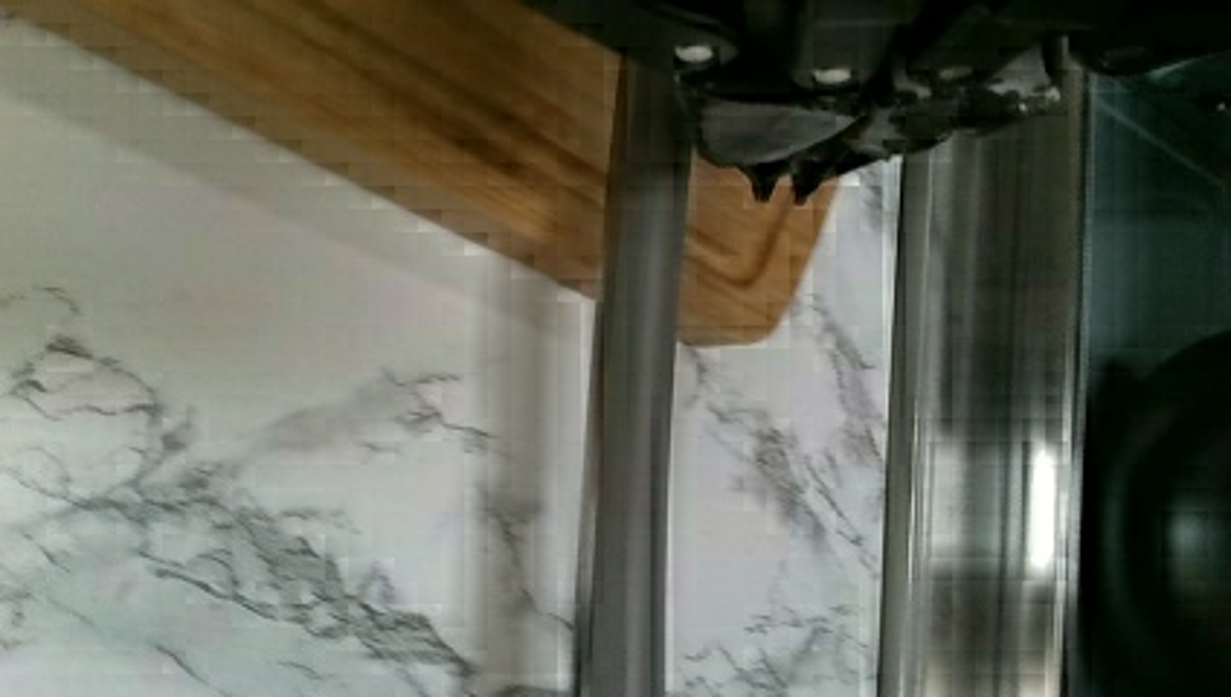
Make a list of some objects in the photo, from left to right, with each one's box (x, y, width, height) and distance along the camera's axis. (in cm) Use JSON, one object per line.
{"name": "wooden cutting board", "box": [0, 0, 833, 346], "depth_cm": 20.2}
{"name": "stainless steel stove", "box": [880, 58, 351, 639], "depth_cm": 29.6}
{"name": "black pan", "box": [1080, 334, 151, 363], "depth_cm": 30.1}

